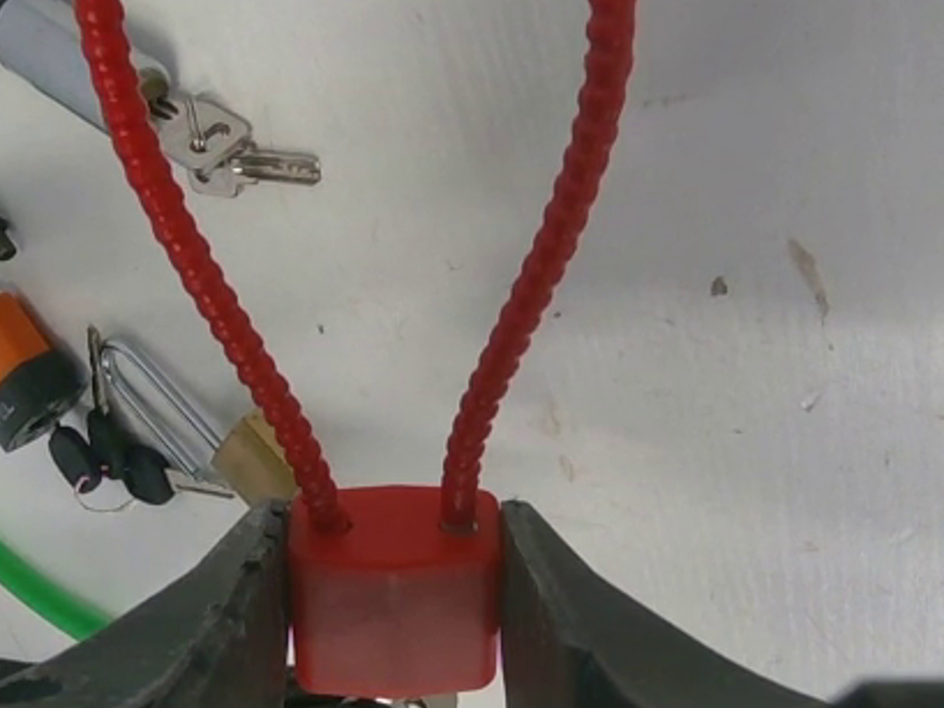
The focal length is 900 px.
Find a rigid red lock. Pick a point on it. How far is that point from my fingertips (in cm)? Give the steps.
Where the fingertips would meet: pixel (398, 521), depth: about 14.9 cm
Rigid red lock: pixel (395, 598), depth: about 13.4 cm
Ahead = object depth - fingertip depth = 13.4 - 14.9 = -1.5 cm
Right of the fingertips: about 0.0 cm
Down from the fingertips: about 1.0 cm
Distance = sqrt(ahead^2 + right^2 + down^2) = sqrt((-1.5)^2 + 0.0^2 + 1.0^2) = 1.8 cm
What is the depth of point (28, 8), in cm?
20.9
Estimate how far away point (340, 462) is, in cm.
25.6
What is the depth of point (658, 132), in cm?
16.3
